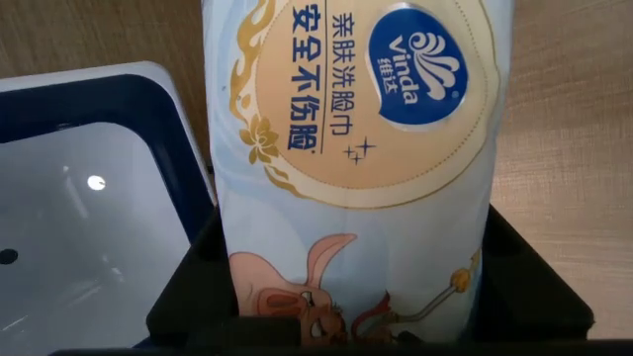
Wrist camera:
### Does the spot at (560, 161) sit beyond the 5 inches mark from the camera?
yep

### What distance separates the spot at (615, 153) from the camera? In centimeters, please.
~21.0 centimeters

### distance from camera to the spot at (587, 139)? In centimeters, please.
~21.6 centimeters

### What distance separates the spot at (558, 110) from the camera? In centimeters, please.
~22.1 centimeters

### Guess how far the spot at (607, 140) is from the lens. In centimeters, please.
~21.0 centimeters

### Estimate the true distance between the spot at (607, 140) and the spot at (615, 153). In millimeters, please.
~10 millimeters

